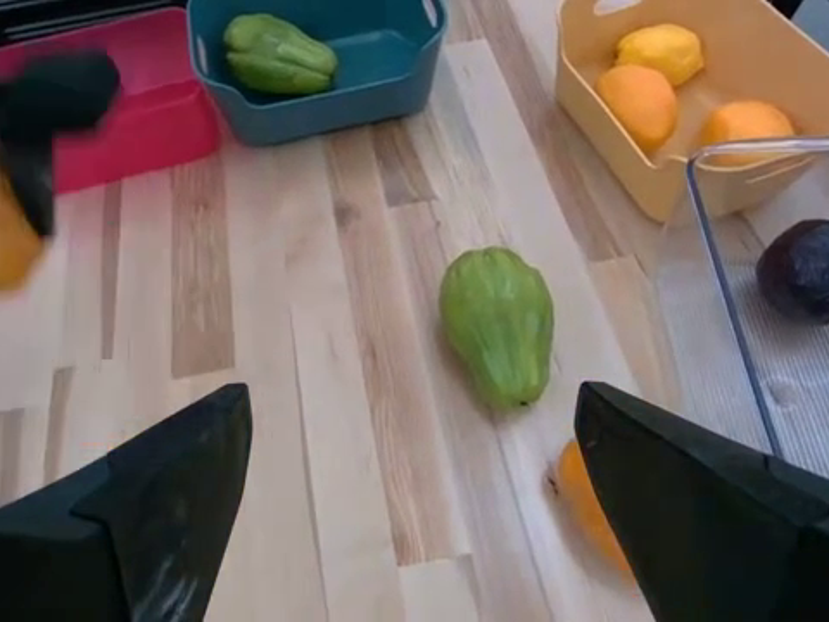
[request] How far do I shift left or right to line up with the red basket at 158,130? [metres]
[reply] Left: 0.178m.
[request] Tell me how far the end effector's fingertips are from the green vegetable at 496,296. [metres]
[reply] 0.249m.
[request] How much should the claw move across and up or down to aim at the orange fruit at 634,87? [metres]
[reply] Right: 0.193m, up: 0.070m.
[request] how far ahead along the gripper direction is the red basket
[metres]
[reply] 0.384m.
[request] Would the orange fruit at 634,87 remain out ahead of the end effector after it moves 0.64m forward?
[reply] Nope.
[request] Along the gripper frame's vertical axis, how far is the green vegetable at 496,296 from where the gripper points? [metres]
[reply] Down: 0.053m.
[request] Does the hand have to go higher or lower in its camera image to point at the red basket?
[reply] Up.
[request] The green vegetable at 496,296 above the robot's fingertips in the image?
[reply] Yep.
